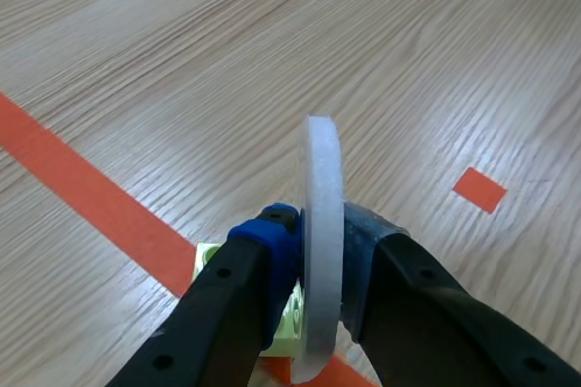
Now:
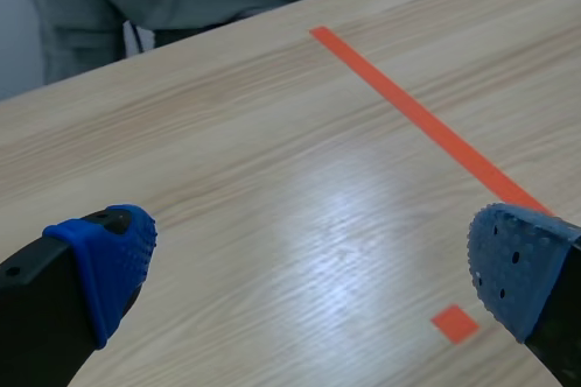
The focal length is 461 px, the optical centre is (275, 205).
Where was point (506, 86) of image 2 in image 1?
[204, 70]
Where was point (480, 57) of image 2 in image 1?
[161, 24]
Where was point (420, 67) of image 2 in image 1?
[58, 56]
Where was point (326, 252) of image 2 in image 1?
out of view
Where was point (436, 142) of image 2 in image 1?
[76, 209]
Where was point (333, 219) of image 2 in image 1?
out of view
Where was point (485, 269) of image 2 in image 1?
on the gripper
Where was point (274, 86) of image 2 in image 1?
out of view
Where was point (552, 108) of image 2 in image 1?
[277, 98]
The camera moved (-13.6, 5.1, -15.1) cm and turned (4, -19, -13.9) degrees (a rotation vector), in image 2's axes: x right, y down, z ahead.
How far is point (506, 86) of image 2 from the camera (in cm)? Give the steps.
Same point in image 1: (204, 70)
Lens distortion: small
Corrected for the turn = (204, 70) rotated by (-4, 19, 13.9) degrees = (388, 108)
Disparity in x = 388 - 506 = -118 px
Pixels from centre = 388 - 275 = 113 px
Depth = (focal length * move right - pixels from centre * move ahead) / disparity = (461 * (-13.6) - 113 * (-15.1)) / (-118) = (-6269.6 - (-1706.3)) / (-118) = -4563.3 / (-118) = 38.7 cm
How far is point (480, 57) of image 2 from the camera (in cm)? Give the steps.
Same point in image 1: (161, 24)
Lens distortion: small
Corrected for the turn = (161, 24) rotated by (-4, 19, 13.9) degrees = (357, 59)
Disparity in x = 357 - 480 = -123 px
Pixels from centre = 357 - 275 = 82 px
Depth = (focal length * move right - pixels from centre * move ahead) / disparity = (461 * (-13.6) - 82 * (-15.1)) / (-123) = (-6269.6 - (-1238.2)) / (-123) = -5031.4 / (-123) = 40.9 cm
